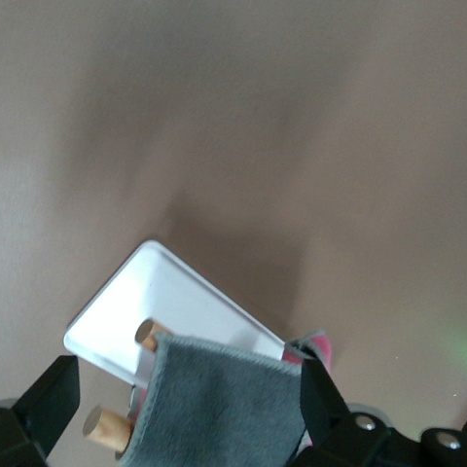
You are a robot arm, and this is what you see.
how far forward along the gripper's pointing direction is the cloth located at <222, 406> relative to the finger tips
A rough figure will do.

3 cm

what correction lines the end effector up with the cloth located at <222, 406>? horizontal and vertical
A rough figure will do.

1 cm to the right, 3 cm down

